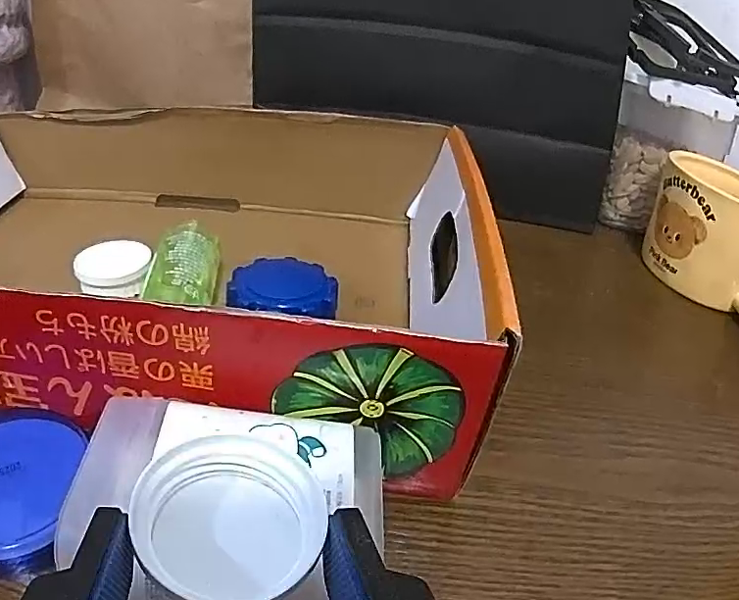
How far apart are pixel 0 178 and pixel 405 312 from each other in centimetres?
29.3

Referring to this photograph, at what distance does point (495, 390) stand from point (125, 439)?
0.359ft

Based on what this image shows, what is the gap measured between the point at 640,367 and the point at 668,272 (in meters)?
0.113

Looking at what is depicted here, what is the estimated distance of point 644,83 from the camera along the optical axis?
1.216 feet

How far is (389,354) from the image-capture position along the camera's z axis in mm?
169

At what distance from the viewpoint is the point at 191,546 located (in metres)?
0.104

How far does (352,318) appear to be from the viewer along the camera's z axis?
293mm

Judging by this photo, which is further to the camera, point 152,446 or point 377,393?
point 377,393

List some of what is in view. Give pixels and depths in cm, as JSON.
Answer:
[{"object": "jar", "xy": [228, 520], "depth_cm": 10.9}]

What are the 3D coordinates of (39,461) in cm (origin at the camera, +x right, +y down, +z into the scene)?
(-10.9, 5.3, 17.3)

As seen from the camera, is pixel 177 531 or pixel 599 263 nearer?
pixel 177 531

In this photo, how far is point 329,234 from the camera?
36.6 centimetres

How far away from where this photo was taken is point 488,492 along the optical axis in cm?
21.1

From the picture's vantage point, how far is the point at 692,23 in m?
0.416

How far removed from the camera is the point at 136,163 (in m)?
0.376

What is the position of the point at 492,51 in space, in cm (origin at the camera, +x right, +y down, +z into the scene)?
(8.8, -16.4, 37.2)

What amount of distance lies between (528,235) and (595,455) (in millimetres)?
205

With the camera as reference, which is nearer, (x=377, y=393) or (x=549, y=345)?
(x=377, y=393)
